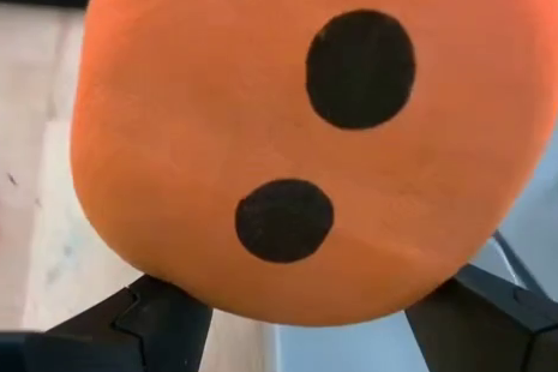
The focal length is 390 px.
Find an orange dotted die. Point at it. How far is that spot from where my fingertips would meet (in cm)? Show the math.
Where the fingertips would meet: at (304, 252), depth ≈ 10.9 cm
Orange dotted die: at (319, 103), depth ≈ 6.1 cm
Ahead = object depth − fingertip depth = 6.1 − 10.9 = -4.8 cm
Right of the fingertips ≈ -0.2 cm
Down from the fingertips ≈ -3.1 cm
Distance = √(ahead² + right² + down²) = √((-4.8)² + (-0.2)² + (-3.1)²) = 5.7 cm
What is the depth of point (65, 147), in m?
0.354
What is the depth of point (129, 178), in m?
0.066
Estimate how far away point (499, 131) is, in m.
0.060
